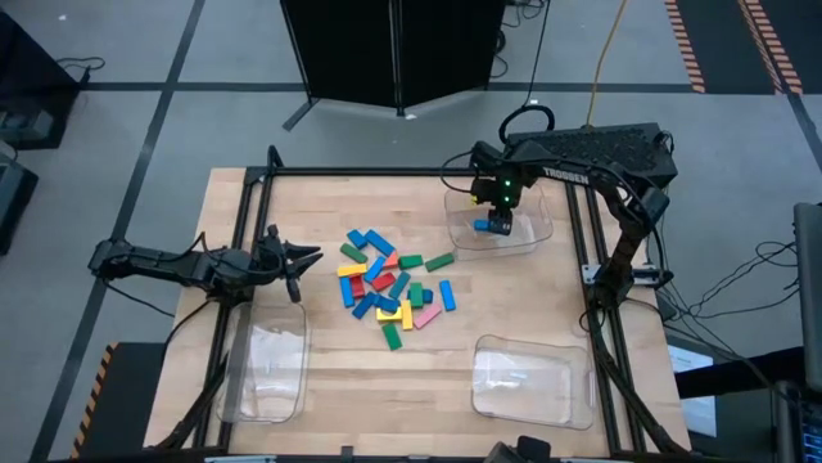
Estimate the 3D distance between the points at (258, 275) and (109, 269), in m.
0.320
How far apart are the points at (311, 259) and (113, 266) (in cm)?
41.1
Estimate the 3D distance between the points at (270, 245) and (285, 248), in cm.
7.8
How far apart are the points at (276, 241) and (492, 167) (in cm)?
47.8
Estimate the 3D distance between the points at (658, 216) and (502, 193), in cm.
32.5
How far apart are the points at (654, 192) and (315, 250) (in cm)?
68.8
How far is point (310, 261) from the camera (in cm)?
90.9
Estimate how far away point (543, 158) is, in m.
0.795
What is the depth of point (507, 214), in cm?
98.0
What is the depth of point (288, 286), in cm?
85.2
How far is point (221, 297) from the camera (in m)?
0.909
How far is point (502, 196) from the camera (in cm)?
94.0
